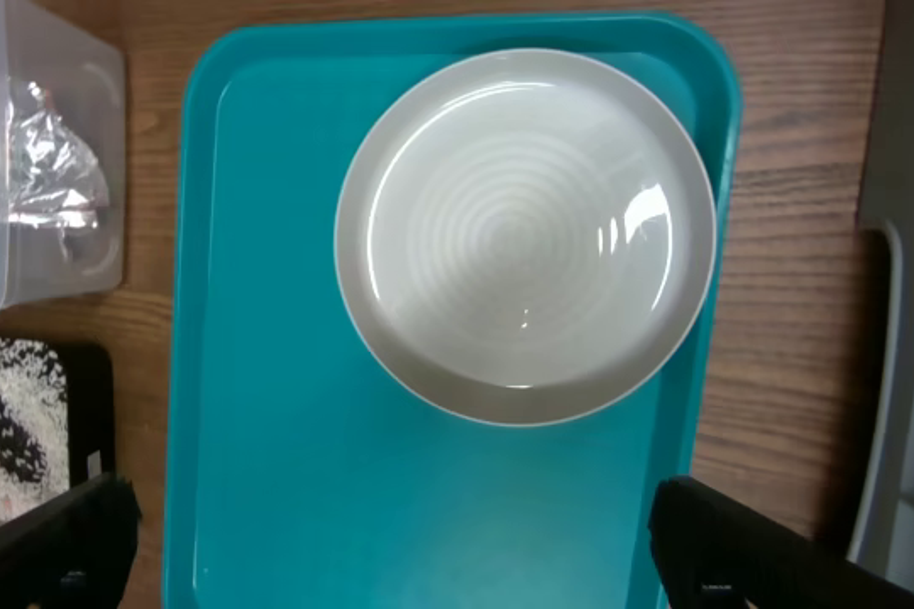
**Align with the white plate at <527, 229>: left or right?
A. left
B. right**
B. right

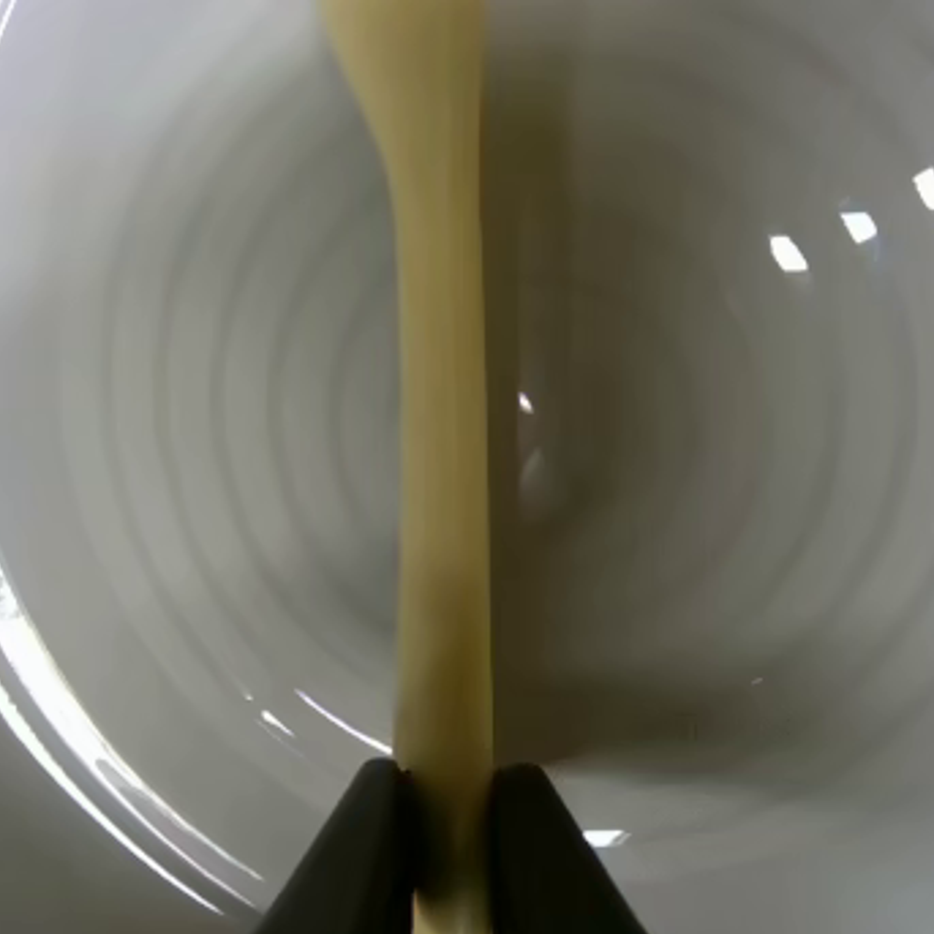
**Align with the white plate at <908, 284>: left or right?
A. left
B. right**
B. right

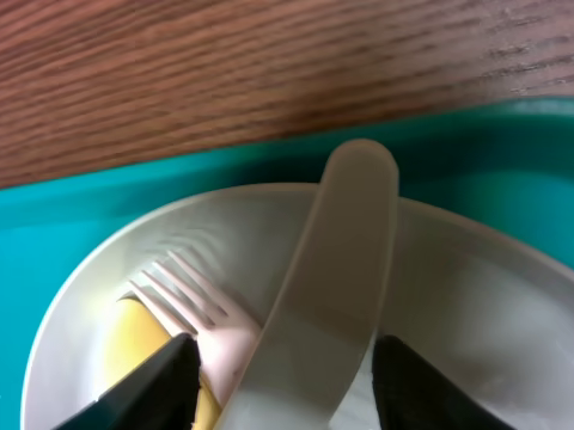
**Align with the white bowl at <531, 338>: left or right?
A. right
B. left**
A. right

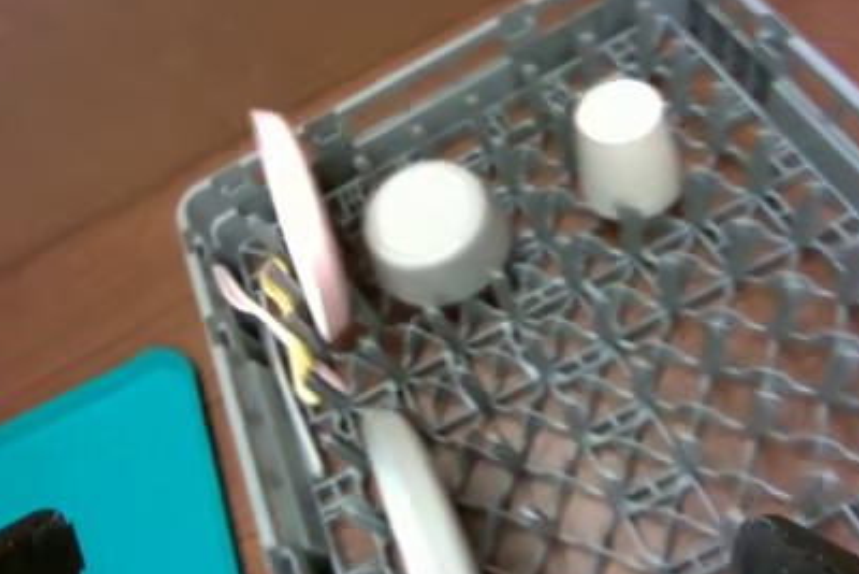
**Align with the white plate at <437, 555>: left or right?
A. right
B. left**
A. right

